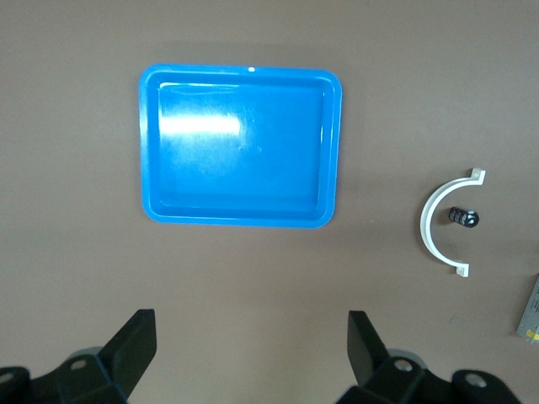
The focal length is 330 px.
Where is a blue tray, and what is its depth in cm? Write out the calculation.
Position in the image: (240, 140)
Opposite edges: (141, 142), (337, 149)
Size in pixels = sqrt((337 - 141)^2 + (149 - 142)^2) = 196 px
Actual size: about 33.2 cm
Distance = focal length * actual size / size in pixels = 330 * 33.2 / 196 = 55.9 cm
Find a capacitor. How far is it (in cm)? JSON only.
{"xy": [466, 218], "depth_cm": 55.1}
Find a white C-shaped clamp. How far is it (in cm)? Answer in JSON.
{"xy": [476, 178], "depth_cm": 56.8}
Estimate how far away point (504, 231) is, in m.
0.607
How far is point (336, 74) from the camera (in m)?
0.556
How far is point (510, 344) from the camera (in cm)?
64.7
